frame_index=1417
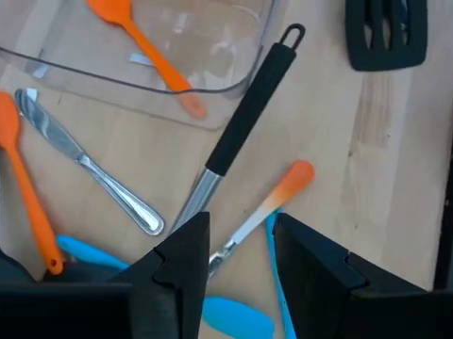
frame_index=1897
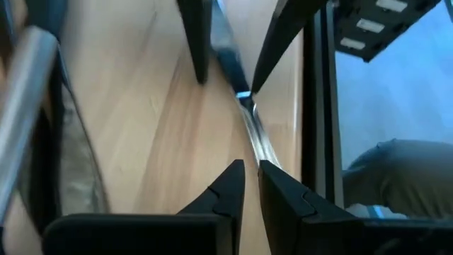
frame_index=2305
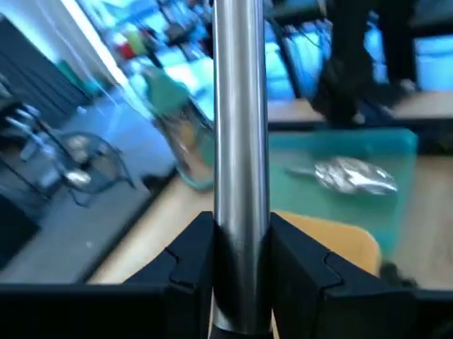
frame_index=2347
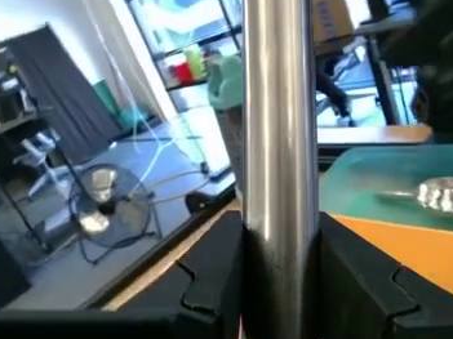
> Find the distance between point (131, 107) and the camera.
~186.4 inches
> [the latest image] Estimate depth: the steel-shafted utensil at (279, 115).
~3.5 inches
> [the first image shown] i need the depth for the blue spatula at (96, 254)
~10.3 inches
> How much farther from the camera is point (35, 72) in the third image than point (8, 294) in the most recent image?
27.3 inches
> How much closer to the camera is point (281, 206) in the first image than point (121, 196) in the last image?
93.0 inches
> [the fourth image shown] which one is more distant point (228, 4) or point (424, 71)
Point (228, 4)
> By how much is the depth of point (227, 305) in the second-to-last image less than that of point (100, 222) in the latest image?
102.2 inches
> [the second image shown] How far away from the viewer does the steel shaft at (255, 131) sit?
~6.0 inches
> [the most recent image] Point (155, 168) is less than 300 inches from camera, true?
Yes
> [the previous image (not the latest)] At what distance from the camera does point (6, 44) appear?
~126.7 inches
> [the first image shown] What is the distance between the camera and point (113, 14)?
~12.9 inches
